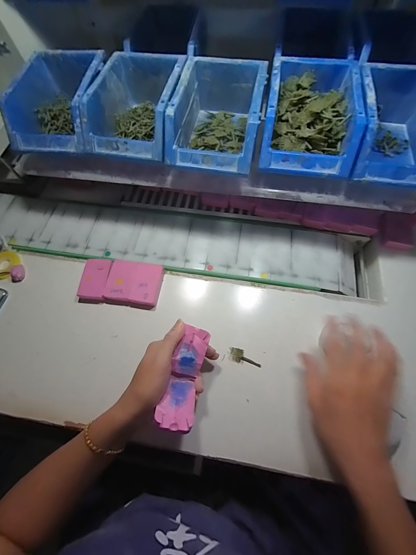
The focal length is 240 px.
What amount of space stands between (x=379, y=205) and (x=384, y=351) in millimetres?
207

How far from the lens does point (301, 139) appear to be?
326 mm

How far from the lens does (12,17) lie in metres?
0.37

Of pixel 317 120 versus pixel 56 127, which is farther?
pixel 56 127

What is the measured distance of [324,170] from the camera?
0.32 m

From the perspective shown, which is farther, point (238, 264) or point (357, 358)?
point (238, 264)

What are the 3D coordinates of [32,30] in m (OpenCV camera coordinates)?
(-0.299, -0.419, 0.400)

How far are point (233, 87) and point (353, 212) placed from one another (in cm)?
30.1

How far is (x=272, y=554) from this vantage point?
1.075 ft

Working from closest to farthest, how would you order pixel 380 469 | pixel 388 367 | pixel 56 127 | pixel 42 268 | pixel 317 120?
pixel 380 469, pixel 388 367, pixel 317 120, pixel 56 127, pixel 42 268

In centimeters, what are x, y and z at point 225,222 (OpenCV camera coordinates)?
(3.3, -10.6, 45.9)

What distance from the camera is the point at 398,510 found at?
0.23 metres

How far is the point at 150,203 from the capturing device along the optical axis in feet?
1.63

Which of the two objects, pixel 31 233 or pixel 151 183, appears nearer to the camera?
pixel 151 183

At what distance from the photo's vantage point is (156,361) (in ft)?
0.93

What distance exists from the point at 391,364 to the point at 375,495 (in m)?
0.13

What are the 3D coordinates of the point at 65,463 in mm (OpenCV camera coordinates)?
(-167, 217, 275)

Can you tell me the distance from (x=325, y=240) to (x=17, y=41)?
625 millimetres

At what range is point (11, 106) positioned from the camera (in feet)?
1.14

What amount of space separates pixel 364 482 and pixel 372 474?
0.039ft

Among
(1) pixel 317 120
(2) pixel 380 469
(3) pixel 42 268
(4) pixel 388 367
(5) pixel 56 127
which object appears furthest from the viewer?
(3) pixel 42 268

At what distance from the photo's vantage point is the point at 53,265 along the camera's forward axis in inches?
17.38

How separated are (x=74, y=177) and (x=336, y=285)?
473 millimetres
